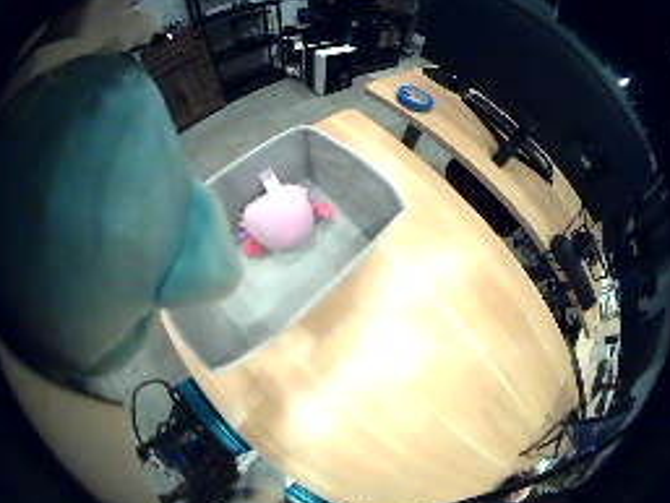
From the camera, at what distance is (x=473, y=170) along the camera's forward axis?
1.410 ft

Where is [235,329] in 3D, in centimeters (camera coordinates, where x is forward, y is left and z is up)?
(31.1, 17.1, -14.2)

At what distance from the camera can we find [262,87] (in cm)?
163.3

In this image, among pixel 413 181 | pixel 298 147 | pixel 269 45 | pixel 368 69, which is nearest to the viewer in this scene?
pixel 298 147

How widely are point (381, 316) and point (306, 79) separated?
2.354 m

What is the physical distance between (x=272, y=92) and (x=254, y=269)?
2.219 m

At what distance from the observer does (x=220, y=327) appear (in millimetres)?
280

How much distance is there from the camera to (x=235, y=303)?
0.318 m

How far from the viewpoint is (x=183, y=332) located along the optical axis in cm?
19.7

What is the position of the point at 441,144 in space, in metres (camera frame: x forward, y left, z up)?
(0.447, -0.303, 0.286)

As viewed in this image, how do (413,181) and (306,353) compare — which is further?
(413,181)

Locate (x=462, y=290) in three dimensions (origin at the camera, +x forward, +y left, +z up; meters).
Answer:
(0.390, -0.283, -0.095)

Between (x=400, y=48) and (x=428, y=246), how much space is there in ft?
10.074

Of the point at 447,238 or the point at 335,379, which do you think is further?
the point at 447,238

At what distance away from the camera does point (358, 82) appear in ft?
5.899

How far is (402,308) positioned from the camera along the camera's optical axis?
1.227 feet

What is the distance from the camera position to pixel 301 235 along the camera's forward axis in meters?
0.336

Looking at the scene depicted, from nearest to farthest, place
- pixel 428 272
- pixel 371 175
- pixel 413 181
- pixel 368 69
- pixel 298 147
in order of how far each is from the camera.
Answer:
pixel 371 175
pixel 298 147
pixel 428 272
pixel 413 181
pixel 368 69

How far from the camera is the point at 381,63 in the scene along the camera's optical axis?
70.16 inches

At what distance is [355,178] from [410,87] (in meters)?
0.462

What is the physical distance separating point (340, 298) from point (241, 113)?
2.032 meters

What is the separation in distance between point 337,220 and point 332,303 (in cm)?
16.2

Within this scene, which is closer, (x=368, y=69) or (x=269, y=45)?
(x=269, y=45)
